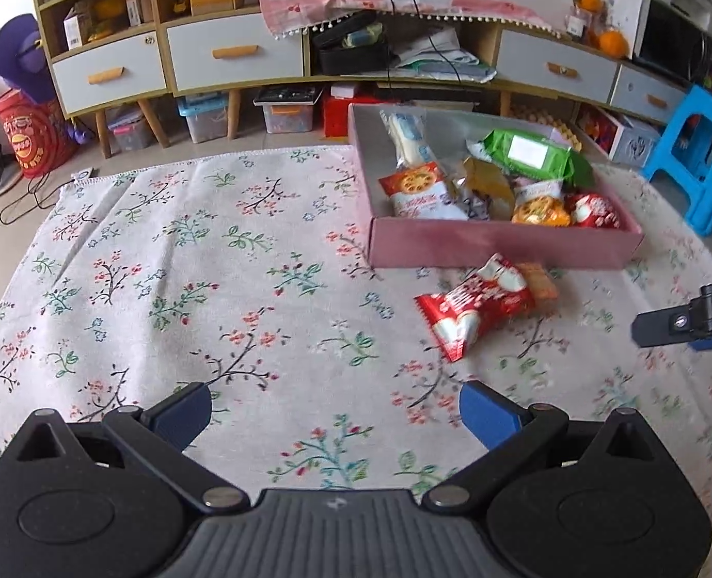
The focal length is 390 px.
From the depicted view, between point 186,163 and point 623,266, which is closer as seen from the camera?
point 623,266

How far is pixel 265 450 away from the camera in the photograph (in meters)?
0.183

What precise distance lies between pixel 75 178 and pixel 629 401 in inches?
52.66

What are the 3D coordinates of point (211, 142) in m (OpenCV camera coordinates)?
(-0.436, -0.451, 1.053)

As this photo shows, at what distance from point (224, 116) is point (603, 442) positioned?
118.3 centimetres

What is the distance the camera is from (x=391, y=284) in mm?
263

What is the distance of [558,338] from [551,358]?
0.78 inches

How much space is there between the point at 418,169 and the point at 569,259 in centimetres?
14.5

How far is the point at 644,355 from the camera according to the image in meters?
0.233

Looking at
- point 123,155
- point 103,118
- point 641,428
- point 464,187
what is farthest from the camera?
point 123,155

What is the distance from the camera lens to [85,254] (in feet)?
0.893

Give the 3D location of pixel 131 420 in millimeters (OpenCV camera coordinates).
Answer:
(-55, 33, 79)

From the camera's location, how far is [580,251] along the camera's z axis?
273 millimetres

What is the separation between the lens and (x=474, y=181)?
269 millimetres

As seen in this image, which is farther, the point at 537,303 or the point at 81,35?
the point at 81,35

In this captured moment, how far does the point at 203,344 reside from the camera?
0.734 feet

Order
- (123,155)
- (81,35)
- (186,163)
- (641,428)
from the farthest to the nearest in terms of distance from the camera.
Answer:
(123,155) → (81,35) → (186,163) → (641,428)

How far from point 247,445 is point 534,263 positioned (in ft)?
0.751

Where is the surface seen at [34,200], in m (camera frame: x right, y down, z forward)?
(-1.013, -0.290, 0.878)

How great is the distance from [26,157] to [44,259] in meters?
1.164

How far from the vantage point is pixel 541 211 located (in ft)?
0.868

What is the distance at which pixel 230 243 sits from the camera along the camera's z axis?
0.931 ft

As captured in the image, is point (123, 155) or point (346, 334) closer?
point (346, 334)
